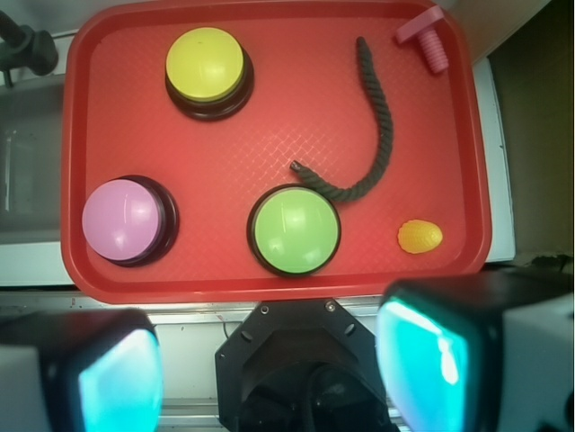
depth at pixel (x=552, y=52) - 22.7 cm
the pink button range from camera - 24.4 cm
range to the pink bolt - 27.7 cm
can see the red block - NO
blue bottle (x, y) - not in view
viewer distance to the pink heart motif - pink heart motif not found
